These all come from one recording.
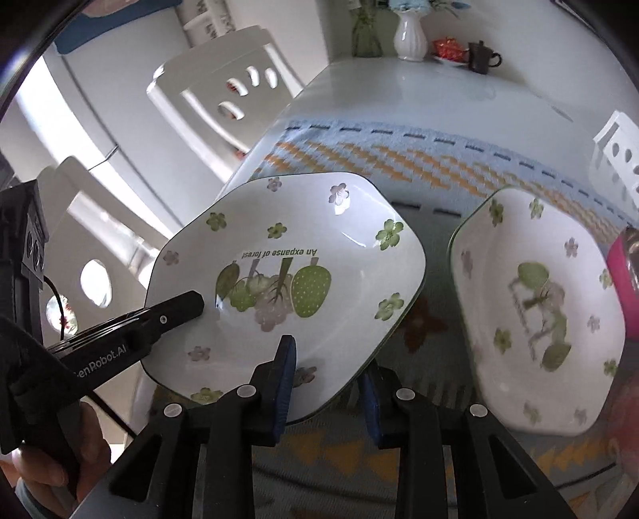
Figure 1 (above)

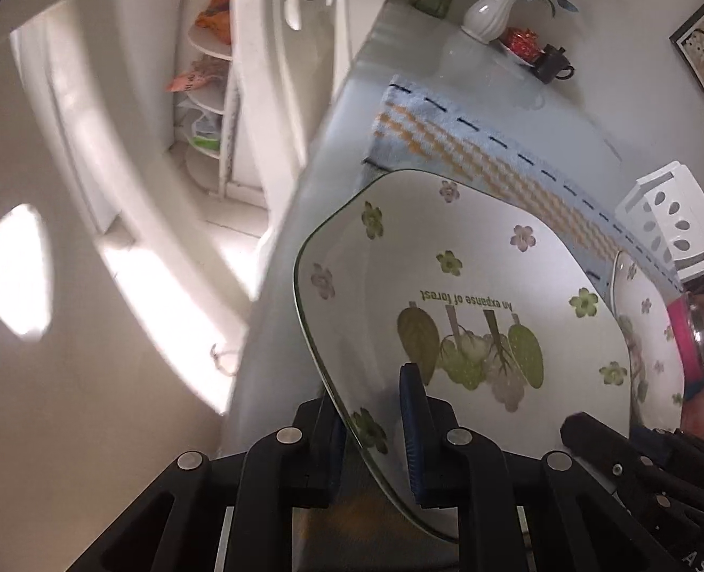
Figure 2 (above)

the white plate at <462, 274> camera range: 16.8 centimetres
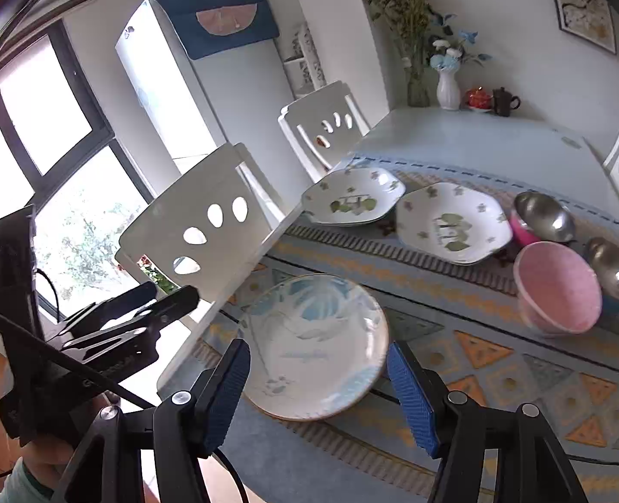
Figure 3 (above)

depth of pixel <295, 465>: 22.1 centimetres
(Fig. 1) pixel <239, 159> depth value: 33.8 centimetres
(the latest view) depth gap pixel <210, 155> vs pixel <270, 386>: 21.6 centimetres
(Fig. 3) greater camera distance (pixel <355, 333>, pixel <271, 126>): pixel <271, 126>
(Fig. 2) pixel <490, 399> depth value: 14.5 centimetres
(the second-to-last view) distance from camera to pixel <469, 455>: 6.7 centimetres
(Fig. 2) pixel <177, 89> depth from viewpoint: 67.7 centimetres
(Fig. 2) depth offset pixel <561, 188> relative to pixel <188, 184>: -68.4 centimetres
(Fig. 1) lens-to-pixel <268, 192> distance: 18.3 centimetres
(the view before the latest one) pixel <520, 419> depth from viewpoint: 14.3 centimetres
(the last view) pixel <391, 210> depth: 46.4 centimetres
